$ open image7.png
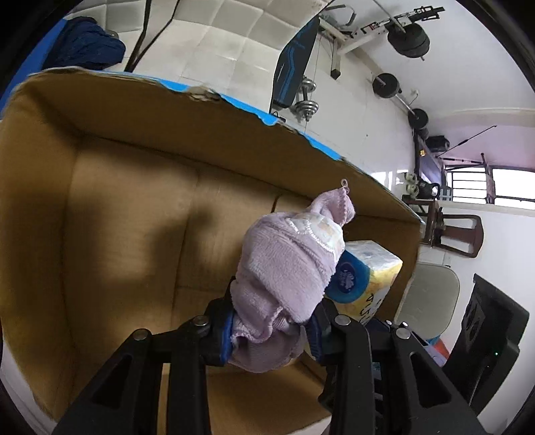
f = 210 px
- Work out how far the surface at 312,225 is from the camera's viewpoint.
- 8.9 cm
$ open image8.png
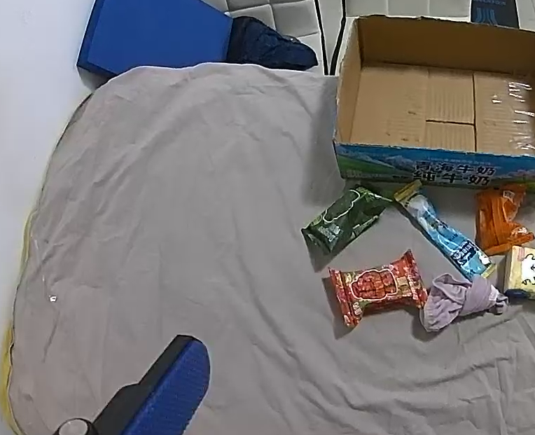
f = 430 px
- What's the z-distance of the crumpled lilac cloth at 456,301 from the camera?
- 44.2 cm
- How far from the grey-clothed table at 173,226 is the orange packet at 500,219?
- 44.0 cm
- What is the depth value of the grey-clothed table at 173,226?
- 60.2 cm
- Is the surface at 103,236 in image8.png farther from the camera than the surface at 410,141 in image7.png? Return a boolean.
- false
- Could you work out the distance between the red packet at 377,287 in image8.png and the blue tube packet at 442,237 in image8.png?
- 10.6 cm
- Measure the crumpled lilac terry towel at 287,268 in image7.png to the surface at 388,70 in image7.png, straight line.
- 275.8 cm
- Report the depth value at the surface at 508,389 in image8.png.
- 40.2 cm
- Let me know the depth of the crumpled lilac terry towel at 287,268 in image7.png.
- 8.2 cm
